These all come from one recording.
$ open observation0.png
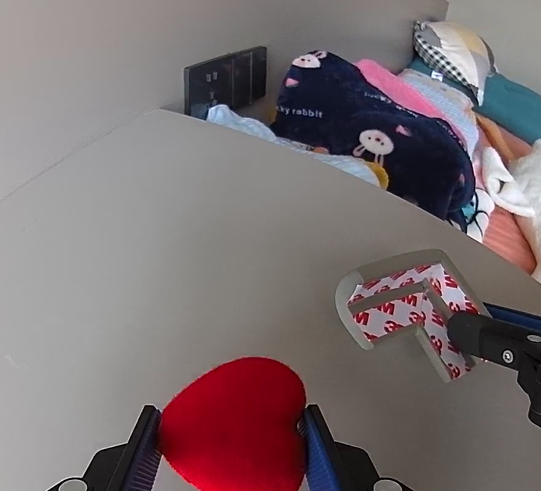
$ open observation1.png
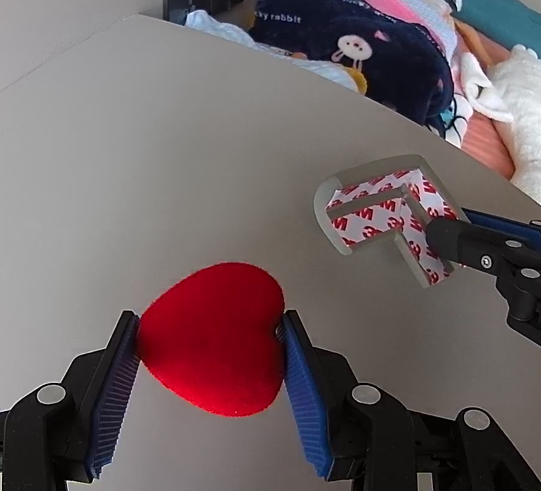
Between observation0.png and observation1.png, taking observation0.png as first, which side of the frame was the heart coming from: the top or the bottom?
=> the bottom
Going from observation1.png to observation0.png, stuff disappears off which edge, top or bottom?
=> bottom
